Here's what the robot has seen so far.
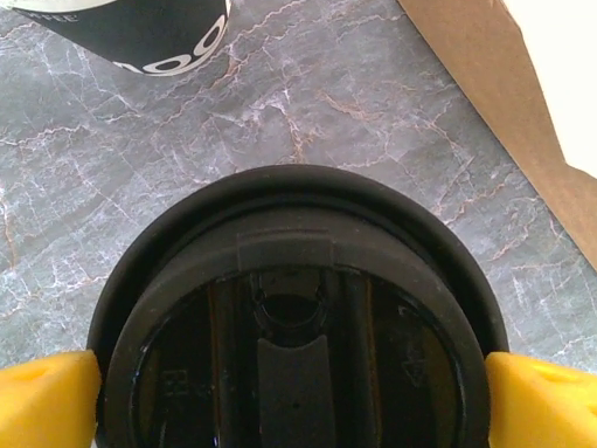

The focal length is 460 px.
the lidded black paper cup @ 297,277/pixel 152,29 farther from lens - pixel 152,29
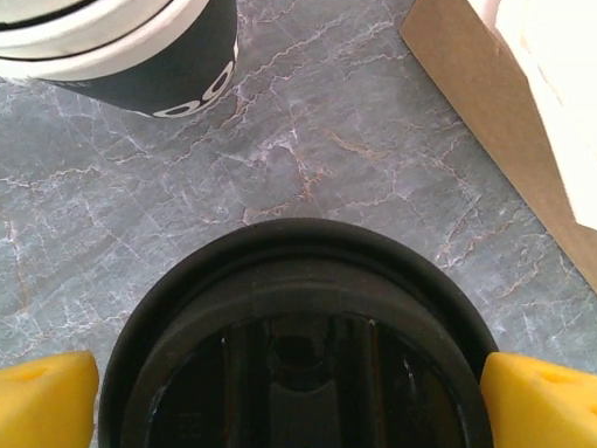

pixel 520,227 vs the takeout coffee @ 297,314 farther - pixel 520,227
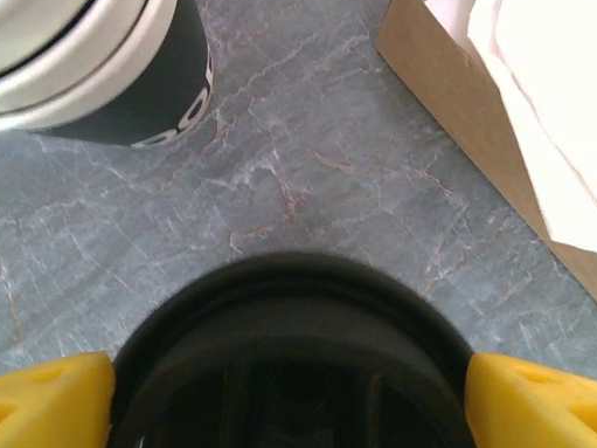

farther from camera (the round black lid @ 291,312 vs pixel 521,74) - pixel 521,74
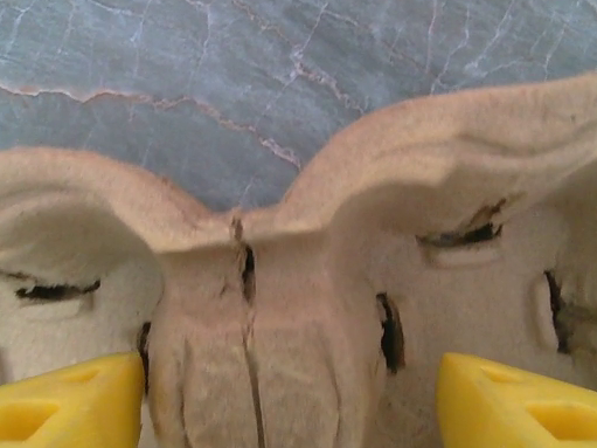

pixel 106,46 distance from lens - 5.6 inches
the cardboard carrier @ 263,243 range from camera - 3.3 inches
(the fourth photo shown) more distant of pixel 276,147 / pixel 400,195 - pixel 276,147
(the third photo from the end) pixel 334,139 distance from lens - 8.2 inches
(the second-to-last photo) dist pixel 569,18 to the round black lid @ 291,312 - 6.3 inches
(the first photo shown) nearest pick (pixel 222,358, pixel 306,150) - pixel 222,358
